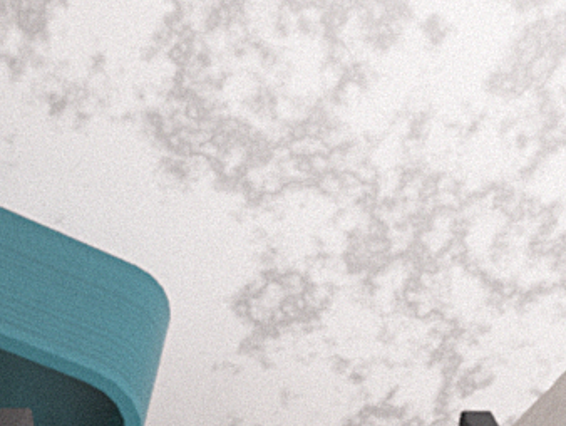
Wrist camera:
1. Determine whether point (397, 366) or point (469, 67) is closer to the camera.
Looks like point (469, 67).
2. Judging by depth only, is point (422, 9) nearer to the viewer than point (272, 297)? Yes or no?
Yes.
3. Estimate the camera's range to point (30, 15). Answer in m. Round it.
It's about 0.20 m away.
4. What's the as-the-crow-flies distance from point (397, 366) to point (30, 15) (m)? Round it.
My estimate is 0.20 m.
5. How much distance lies between point (469, 67) and point (84, 14), point to point (m)? Round it.
It's about 0.14 m.
6. How far into the scene is point (106, 141), counting from the camera (m)? Round it.
That's 0.22 m.
7. What is the depth value of point (84, 14) (m)? Round it.
Roughly 0.20 m.
8. Please determine how far apart point (106, 141) and point (422, 9) are. Answer in m. Round it.
I'd say 0.13 m.
